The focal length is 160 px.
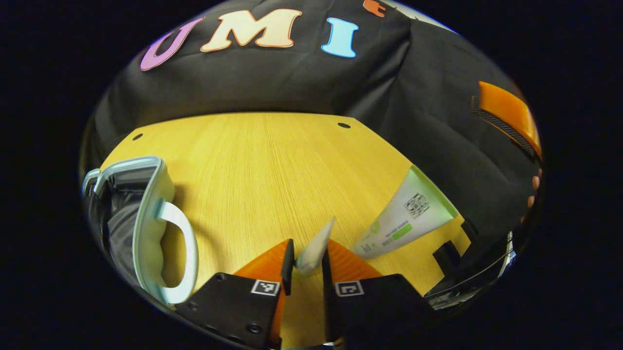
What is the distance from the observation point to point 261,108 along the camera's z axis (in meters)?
0.523

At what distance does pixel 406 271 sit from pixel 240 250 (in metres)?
0.239

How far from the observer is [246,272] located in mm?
78

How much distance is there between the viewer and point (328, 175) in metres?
0.302

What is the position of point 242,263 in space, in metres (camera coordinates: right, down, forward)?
(-0.080, 0.113, 0.142)

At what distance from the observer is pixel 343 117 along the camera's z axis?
64.2 centimetres

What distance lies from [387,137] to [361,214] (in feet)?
1.897

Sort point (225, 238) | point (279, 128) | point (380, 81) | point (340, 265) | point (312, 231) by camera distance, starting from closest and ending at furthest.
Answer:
point (340, 265) → point (225, 238) → point (312, 231) → point (279, 128) → point (380, 81)

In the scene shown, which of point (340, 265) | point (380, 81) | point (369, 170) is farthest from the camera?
point (380, 81)

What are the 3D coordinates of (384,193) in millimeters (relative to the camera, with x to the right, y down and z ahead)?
(146, 37, 288)

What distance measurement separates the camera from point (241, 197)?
0.220 metres

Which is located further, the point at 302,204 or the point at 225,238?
the point at 302,204

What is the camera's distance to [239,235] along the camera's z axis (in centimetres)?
17.2

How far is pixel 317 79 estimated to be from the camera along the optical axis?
19.58 inches

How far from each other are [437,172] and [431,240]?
773mm

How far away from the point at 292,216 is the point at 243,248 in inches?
3.36

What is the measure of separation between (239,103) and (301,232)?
545 millimetres

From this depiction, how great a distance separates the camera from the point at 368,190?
288mm

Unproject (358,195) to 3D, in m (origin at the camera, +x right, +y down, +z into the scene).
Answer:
(0.085, 0.037, 0.271)

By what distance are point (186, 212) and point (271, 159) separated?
20.1 centimetres

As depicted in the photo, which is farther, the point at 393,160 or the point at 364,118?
the point at 364,118

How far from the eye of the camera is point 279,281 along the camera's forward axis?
0.239 feet

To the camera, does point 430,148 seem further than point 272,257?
Yes
